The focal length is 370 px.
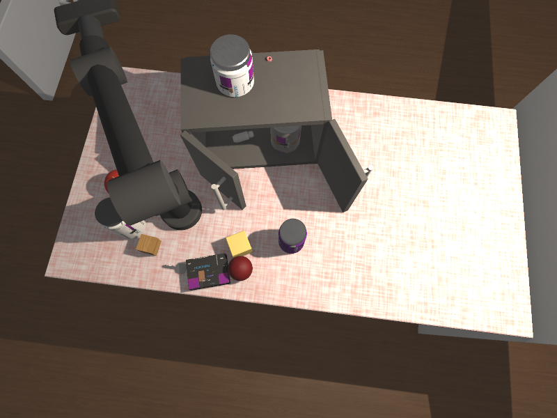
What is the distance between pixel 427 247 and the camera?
889 mm

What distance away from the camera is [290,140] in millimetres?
877

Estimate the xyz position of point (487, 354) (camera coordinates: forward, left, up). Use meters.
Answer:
(1.478, -0.834, -0.584)

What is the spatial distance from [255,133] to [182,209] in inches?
11.10

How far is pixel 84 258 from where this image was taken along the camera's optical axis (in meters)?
0.88

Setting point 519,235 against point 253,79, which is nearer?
point 253,79

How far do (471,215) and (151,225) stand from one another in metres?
0.79

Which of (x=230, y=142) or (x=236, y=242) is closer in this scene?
(x=236, y=242)

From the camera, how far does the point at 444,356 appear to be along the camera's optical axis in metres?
1.48

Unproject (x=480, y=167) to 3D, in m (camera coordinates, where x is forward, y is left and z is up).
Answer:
(0.951, -0.519, 0.107)

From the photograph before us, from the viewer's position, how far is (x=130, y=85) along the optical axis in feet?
3.34

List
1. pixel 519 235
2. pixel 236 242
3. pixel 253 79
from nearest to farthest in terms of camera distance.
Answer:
pixel 253 79 < pixel 236 242 < pixel 519 235

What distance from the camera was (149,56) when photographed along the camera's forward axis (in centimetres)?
188.4

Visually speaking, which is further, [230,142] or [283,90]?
[230,142]

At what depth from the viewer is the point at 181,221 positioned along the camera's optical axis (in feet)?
2.85

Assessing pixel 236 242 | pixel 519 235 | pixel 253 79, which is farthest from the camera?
pixel 519 235

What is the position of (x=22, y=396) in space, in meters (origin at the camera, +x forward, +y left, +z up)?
(1.425, 0.987, -0.721)

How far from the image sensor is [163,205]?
0.54 m

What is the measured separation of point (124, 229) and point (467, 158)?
0.86 m

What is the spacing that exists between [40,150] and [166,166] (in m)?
1.15

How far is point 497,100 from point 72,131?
6.788ft

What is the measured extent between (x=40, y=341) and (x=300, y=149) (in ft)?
4.38

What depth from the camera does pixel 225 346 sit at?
1481 mm
